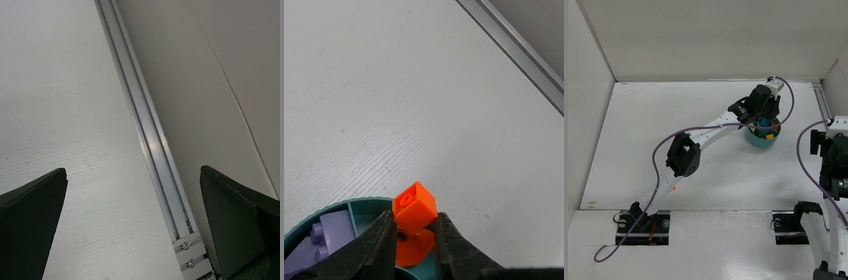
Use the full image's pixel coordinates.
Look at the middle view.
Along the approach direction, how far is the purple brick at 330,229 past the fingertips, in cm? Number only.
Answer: 2.0
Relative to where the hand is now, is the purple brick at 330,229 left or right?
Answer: left
